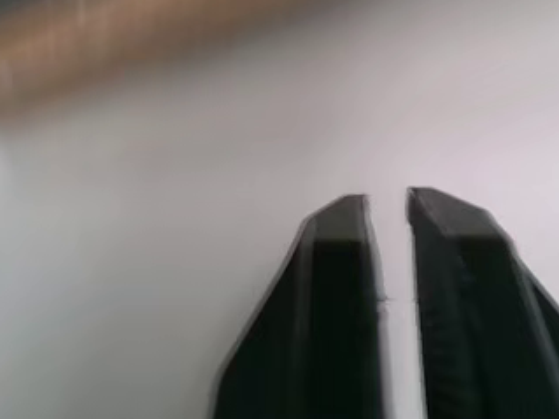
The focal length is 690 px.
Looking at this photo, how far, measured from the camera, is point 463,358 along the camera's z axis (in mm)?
68

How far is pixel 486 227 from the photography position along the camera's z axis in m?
0.08

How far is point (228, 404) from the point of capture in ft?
0.23

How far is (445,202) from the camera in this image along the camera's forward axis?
3.64 inches

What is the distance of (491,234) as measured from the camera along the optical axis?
0.08 meters
